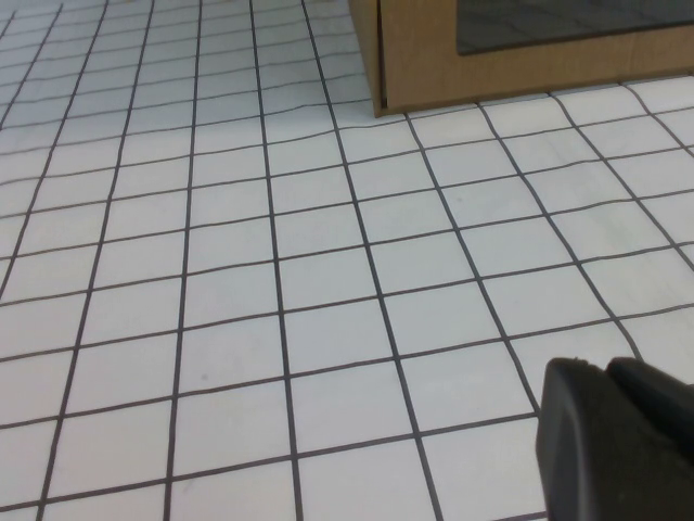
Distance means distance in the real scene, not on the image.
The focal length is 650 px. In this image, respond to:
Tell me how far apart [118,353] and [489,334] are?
0.16 m

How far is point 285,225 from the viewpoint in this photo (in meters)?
0.34

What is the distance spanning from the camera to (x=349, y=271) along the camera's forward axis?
30.8 centimetres

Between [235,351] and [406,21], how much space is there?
0.20 meters

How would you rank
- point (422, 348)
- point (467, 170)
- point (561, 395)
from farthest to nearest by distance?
point (467, 170)
point (422, 348)
point (561, 395)

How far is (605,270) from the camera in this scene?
29.4cm

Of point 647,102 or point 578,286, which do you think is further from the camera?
point 647,102

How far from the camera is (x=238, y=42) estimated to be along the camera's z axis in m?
0.51

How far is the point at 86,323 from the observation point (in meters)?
0.30

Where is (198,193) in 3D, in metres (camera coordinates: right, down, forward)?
(-0.079, -0.042, 0.366)

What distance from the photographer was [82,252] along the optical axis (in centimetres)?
33.7

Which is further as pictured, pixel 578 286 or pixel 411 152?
pixel 411 152

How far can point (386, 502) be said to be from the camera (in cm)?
22.3

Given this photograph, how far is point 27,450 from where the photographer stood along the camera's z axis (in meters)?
0.25

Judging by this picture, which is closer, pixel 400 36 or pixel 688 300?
pixel 688 300

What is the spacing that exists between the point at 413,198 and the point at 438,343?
100mm

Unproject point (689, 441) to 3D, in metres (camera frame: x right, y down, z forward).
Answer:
(0.046, 0.023, 0.087)

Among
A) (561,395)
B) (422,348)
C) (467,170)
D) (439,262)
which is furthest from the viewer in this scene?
(467,170)

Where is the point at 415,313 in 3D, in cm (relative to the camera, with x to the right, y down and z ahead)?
(3.3, 1.9, 28.5)

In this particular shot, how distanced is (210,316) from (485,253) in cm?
13.0

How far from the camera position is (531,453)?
0.23 m

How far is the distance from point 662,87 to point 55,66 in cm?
42.6

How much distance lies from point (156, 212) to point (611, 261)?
9.08 inches
